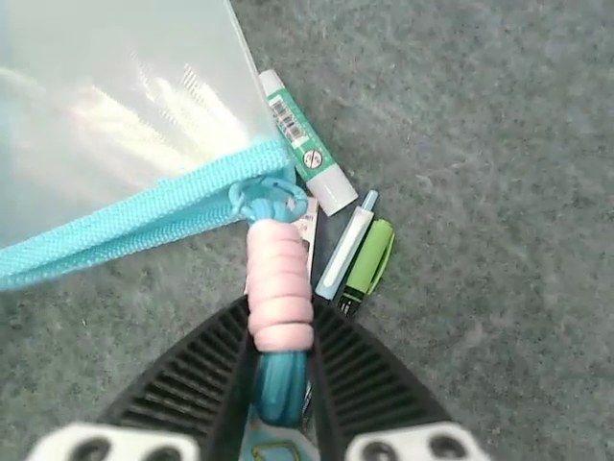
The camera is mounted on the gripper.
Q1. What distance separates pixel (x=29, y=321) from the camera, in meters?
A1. 0.213 meters

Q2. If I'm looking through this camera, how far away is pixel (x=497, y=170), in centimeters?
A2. 25.4 centimeters

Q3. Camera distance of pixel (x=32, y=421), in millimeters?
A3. 208 millimeters

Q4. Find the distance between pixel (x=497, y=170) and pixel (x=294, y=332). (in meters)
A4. 0.192 meters

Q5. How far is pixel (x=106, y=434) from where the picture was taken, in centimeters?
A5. 7.2 centimeters

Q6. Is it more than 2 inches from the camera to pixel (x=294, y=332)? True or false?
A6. True

